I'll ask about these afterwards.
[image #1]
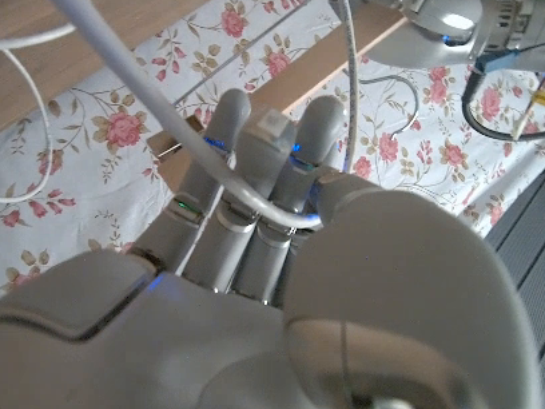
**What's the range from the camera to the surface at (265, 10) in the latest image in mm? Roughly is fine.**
632 mm.

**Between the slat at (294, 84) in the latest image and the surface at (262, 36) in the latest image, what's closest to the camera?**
The slat at (294, 84) in the latest image.

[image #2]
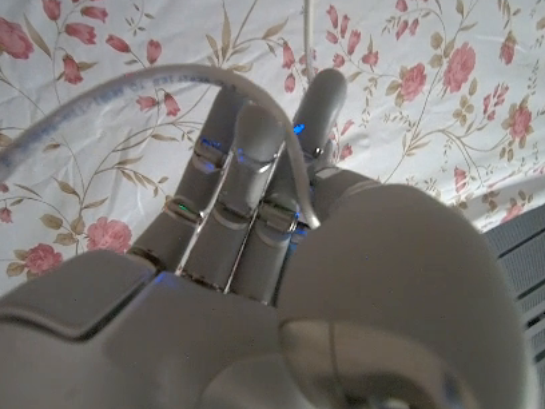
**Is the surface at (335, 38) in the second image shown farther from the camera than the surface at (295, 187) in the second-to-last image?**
Yep.

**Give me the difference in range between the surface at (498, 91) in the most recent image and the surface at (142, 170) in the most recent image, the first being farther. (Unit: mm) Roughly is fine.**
173 mm.

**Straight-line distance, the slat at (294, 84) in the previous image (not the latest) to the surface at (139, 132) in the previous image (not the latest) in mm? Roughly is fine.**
385 mm.

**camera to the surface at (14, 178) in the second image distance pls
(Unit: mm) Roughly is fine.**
340 mm.

